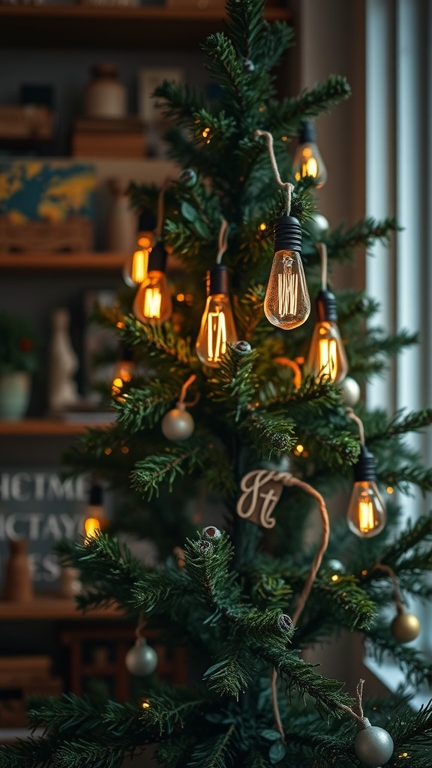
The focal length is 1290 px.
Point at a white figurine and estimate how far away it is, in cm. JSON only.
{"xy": [61, 364], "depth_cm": 287.3}
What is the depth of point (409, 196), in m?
2.385
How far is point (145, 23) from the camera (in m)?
2.836
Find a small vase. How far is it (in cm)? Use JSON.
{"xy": [104, 94], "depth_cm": 287.3}
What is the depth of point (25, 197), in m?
2.819
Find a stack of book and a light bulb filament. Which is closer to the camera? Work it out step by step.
Stack of book: pixel (109, 137), depth: about 287.3 cm
Light bulb filament: pixel (217, 336), depth: about 158.8 cm
Depths: 158.8 < 287.3
Answer: light bulb filament
